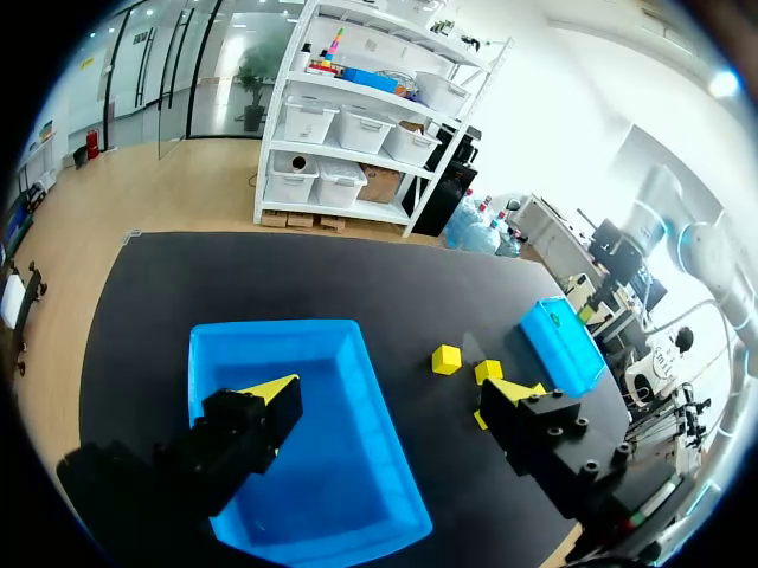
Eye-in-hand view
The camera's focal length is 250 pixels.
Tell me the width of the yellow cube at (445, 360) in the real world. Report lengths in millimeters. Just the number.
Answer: 42
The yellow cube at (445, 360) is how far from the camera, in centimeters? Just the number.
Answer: 31.9
